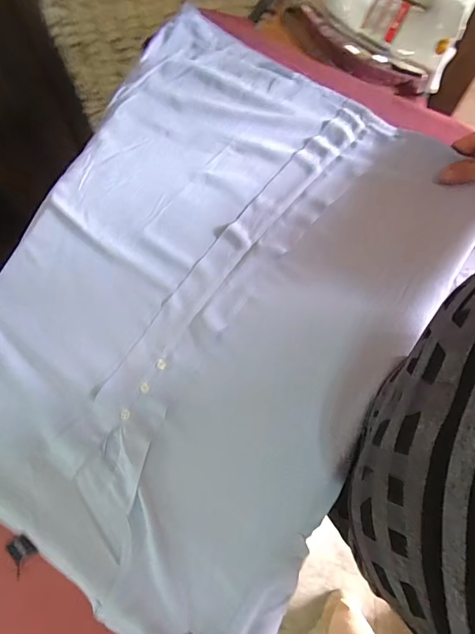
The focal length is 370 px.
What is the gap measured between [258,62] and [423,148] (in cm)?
24.9

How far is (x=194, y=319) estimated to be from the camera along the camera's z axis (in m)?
0.444

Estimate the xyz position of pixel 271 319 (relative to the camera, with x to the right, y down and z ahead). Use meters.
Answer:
(0.037, 0.009, 0.449)

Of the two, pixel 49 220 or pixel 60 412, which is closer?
pixel 60 412

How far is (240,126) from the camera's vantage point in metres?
0.530

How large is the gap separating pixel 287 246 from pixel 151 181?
198mm

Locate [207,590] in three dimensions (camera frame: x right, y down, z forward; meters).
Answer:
(-0.031, 0.277, 0.338)

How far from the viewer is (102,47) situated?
761mm

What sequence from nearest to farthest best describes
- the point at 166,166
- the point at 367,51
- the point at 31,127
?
the point at 166,166 → the point at 367,51 → the point at 31,127

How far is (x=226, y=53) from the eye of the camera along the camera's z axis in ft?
1.842

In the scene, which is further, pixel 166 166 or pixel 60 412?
pixel 166 166

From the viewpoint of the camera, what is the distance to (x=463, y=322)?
242mm

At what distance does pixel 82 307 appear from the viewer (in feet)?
1.453

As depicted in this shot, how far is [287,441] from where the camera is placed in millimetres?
398

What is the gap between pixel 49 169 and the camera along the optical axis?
2.558ft

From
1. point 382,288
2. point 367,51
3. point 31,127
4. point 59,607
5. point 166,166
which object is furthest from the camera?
point 31,127

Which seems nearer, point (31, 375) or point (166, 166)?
point (31, 375)

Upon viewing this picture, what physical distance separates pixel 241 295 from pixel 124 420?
203 mm

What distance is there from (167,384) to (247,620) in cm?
25.4

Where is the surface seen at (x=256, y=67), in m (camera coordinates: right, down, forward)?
(0.021, -0.333, 0.557)

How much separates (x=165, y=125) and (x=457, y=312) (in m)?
0.442

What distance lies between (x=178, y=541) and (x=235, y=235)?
0.360m

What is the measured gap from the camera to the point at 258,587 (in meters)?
0.348
